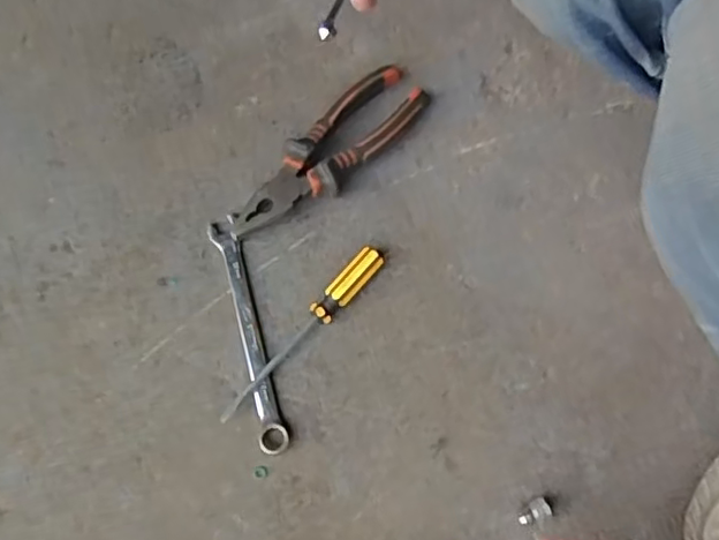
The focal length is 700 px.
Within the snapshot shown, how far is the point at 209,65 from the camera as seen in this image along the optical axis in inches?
23.00

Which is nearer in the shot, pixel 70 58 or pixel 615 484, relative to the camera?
pixel 615 484

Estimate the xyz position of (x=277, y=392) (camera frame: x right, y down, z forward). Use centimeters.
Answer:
(-6.1, 8.9, 50.9)

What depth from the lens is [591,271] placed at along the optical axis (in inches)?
21.91

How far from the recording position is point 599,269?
1.832 feet

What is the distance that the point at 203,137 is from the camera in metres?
0.561

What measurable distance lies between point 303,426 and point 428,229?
0.587 feet

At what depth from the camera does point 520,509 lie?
1.614 ft

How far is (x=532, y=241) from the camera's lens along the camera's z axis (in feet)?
1.834

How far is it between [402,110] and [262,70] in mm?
127

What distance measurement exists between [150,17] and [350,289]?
1.002 ft

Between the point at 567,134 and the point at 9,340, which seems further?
the point at 567,134

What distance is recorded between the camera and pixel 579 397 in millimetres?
521

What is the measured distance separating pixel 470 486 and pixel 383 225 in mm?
200

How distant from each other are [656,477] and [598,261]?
0.159 metres

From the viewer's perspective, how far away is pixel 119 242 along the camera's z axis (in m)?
0.537

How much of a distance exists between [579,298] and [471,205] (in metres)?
0.106

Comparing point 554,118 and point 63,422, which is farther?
point 554,118

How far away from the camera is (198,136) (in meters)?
0.561

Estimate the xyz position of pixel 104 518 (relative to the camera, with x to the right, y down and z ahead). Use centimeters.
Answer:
(-17.8, 17.2, 47.7)

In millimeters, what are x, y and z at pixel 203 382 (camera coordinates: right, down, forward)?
(-116, 82, 508)
